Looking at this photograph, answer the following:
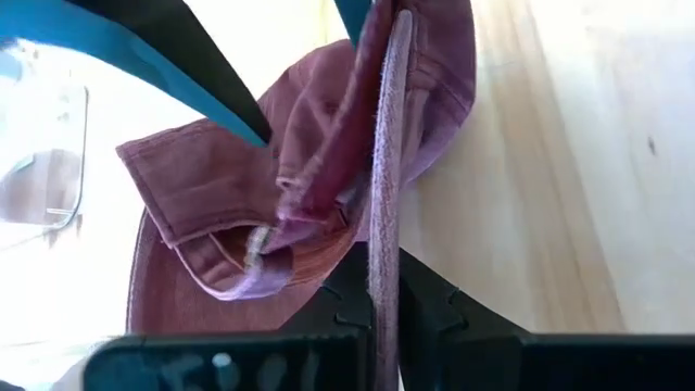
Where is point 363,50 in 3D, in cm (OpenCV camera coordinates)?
(0.4, -4.4, 10.3)

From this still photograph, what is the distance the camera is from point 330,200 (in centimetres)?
12.9

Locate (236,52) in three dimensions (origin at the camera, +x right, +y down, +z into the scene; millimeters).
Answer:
(-84, -107, 256)

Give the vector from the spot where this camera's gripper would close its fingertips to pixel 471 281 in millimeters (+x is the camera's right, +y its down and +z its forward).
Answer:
(44, 18, 48)

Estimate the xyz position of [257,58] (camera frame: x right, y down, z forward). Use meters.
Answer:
(-0.065, -0.098, 0.245)

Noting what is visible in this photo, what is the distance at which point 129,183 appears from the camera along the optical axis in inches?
11.28

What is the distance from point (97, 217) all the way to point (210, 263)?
0.717ft

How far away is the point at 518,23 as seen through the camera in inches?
6.64

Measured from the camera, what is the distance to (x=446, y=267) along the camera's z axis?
0.163 m

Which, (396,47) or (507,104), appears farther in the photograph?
(507,104)

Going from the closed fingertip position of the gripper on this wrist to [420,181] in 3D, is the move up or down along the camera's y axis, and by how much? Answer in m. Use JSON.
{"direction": "up", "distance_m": 0.028}

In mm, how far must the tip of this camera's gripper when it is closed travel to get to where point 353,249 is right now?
12

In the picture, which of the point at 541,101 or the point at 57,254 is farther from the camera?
the point at 57,254

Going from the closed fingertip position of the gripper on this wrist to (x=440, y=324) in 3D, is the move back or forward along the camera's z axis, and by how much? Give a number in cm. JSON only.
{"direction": "back", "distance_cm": 4.7}

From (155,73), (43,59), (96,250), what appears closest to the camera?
(155,73)

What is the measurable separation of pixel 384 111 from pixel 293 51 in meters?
0.167

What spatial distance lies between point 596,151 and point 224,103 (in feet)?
0.480

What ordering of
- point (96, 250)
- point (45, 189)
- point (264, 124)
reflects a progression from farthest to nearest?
point (45, 189) → point (96, 250) → point (264, 124)

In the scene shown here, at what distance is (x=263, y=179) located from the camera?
16.2 cm

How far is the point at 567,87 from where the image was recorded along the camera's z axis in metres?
0.154

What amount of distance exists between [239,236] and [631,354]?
0.470 feet

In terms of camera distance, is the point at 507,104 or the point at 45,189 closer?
the point at 507,104

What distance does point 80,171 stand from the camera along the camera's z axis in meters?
0.324

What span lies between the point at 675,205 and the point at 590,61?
68mm

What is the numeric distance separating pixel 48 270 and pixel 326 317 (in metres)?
0.376

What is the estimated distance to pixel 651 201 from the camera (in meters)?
0.134

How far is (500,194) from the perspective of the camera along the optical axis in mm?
159
